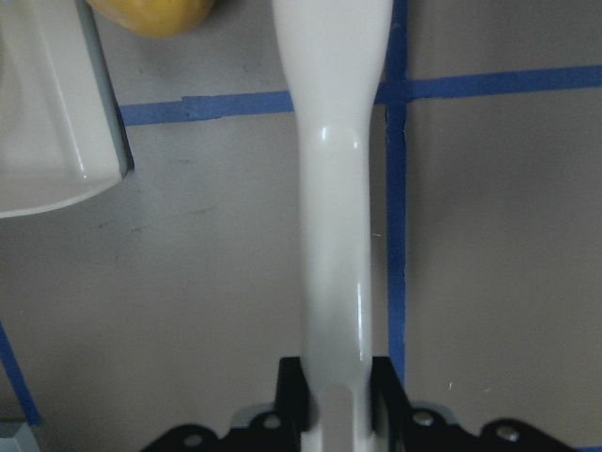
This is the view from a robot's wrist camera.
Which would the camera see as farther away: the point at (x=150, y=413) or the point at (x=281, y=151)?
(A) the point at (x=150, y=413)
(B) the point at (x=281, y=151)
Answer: (A)
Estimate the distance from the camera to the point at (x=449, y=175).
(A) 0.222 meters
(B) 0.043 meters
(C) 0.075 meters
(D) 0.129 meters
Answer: (A)
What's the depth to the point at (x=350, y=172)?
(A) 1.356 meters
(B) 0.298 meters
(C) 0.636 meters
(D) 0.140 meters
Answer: (D)
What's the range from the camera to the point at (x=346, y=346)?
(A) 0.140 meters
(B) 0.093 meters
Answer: (A)
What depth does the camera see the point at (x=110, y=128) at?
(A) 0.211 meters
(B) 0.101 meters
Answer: (A)
